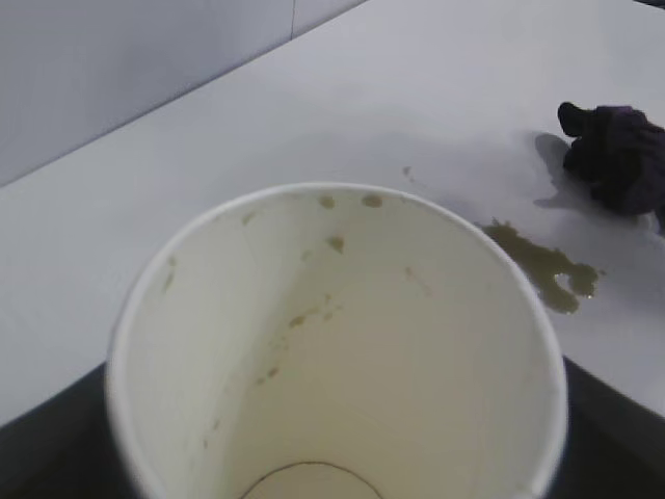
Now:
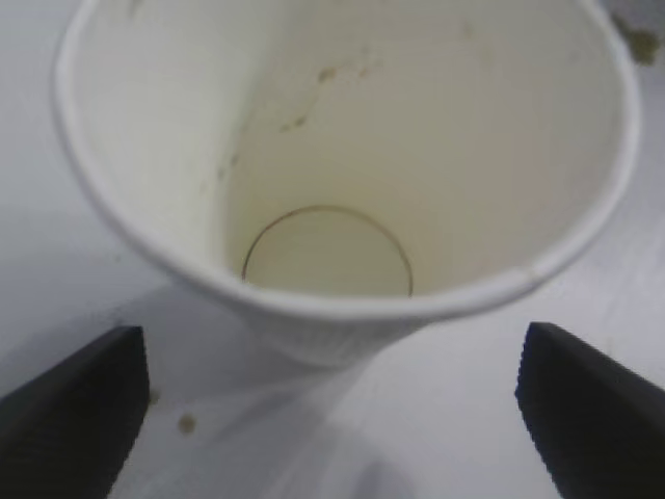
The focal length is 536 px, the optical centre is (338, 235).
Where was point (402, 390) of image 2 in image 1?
out of view
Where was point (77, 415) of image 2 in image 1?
on the gripper
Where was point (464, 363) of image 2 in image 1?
out of view
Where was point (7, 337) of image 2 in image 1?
out of view
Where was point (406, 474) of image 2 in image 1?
out of view
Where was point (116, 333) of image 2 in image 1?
on the gripper
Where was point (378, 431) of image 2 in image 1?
out of view
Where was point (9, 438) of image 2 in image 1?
on the gripper
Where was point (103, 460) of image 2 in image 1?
on the gripper
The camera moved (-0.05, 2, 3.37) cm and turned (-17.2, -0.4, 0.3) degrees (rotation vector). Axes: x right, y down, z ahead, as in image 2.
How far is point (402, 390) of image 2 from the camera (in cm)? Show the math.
Same point in image 1: out of view, so can't triangulate
Depth by eye ≈ 19.8 cm
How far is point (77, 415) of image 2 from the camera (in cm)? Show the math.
Same point in image 1: it moves with the camera, so can't triangulate
Depth by eye ≈ 9.2 cm
